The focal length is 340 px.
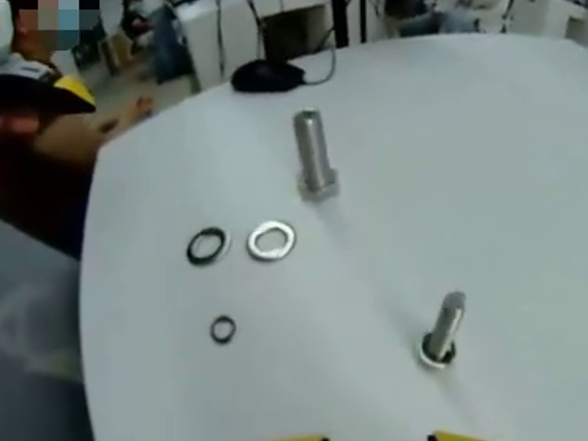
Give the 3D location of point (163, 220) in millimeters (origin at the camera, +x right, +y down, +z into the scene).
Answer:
(-117, -4, 286)

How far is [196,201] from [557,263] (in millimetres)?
291

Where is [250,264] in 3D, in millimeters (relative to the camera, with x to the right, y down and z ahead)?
(-30, 29, 226)

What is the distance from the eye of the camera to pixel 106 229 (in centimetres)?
30.4

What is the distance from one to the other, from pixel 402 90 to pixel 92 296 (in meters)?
0.39

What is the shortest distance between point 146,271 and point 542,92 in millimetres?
528

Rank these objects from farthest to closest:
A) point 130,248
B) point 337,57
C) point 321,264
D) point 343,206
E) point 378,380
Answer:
point 337,57
point 130,248
point 343,206
point 321,264
point 378,380

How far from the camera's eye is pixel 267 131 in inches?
13.88

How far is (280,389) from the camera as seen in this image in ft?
0.53

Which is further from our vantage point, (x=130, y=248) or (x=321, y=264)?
(x=130, y=248)

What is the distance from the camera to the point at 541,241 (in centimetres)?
19.0

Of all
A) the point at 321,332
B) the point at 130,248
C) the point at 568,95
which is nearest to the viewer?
the point at 321,332

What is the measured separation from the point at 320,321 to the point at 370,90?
1.011 feet

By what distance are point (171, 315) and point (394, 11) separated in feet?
10.27

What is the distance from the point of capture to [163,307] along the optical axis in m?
0.22

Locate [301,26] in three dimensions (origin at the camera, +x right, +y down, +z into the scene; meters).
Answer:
(-0.026, -1.448, 2.190)

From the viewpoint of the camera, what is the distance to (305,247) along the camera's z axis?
22.6 cm

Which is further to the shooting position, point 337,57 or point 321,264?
point 337,57

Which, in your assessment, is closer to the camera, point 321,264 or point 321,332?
point 321,332

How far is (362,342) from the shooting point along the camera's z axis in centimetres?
17.0

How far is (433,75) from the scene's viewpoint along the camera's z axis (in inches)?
16.17

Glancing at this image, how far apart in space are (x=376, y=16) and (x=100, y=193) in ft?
7.10

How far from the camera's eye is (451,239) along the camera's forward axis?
206 millimetres
